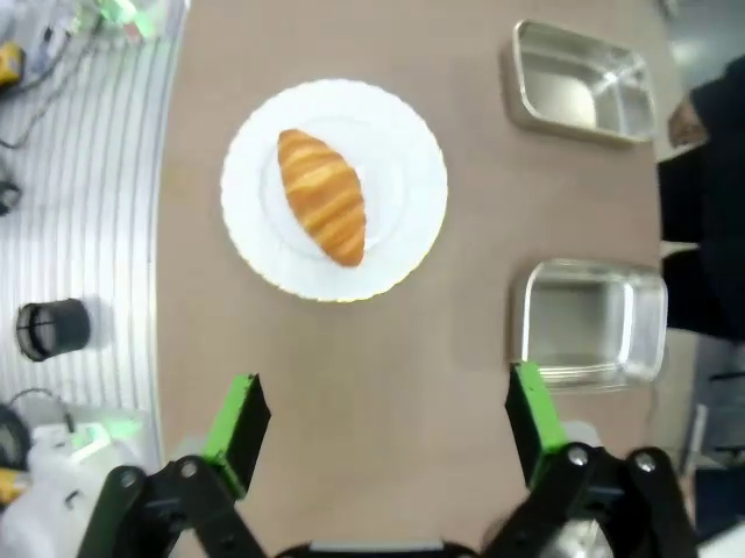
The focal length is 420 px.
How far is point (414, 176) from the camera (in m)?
0.40
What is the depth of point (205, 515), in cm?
7.5
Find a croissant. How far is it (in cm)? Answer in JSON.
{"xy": [323, 195], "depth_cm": 36.2}
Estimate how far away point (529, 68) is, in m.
0.42
